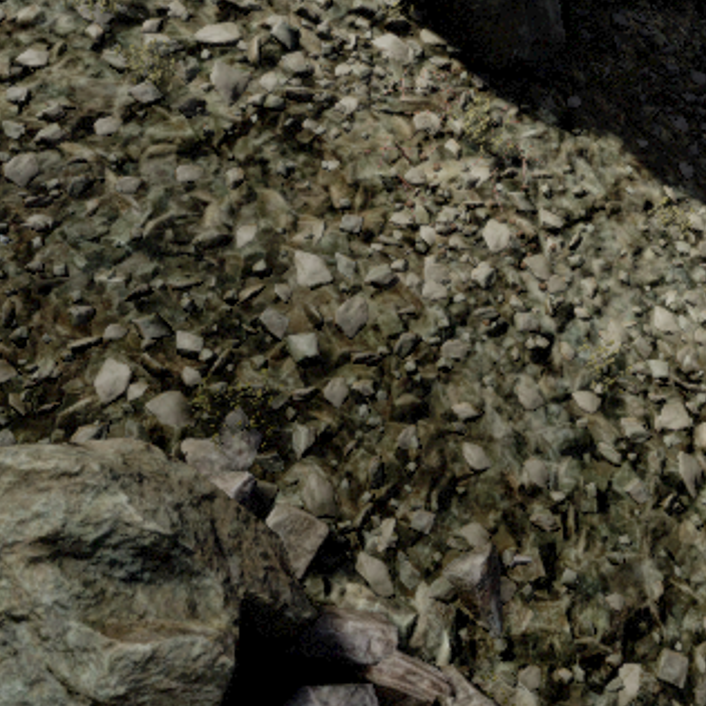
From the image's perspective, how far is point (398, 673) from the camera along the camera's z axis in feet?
9.67

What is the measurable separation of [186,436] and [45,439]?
58 cm

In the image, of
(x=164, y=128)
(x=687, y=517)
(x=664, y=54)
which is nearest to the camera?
(x=687, y=517)

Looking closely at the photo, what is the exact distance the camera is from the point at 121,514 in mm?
2394

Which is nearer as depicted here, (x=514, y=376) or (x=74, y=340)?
(x=74, y=340)

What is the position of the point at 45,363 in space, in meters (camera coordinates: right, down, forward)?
(-1.37, 0.02, 3.47)

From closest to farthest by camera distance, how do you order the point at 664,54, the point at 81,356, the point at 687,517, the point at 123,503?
the point at 123,503, the point at 81,356, the point at 687,517, the point at 664,54

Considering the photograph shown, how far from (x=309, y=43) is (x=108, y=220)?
188 centimetres

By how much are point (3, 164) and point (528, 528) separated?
3.28 meters

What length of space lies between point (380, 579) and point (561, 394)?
146 centimetres

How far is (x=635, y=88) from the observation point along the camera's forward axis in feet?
17.3

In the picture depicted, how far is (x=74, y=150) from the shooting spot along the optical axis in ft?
13.1

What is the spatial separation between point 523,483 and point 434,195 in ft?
5.98

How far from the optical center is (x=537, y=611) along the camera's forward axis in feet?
11.5

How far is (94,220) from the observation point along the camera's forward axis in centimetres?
384

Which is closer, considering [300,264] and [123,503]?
[123,503]

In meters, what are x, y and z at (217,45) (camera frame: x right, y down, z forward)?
(-0.85, -1.97, 4.48)

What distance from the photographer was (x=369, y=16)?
4866mm

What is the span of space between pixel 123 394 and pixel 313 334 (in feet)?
3.06

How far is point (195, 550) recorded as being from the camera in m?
2.47

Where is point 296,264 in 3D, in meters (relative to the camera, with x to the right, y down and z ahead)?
(-0.30, -0.51, 3.97)

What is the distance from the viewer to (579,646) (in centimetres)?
349

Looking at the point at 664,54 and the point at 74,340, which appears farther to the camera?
the point at 664,54
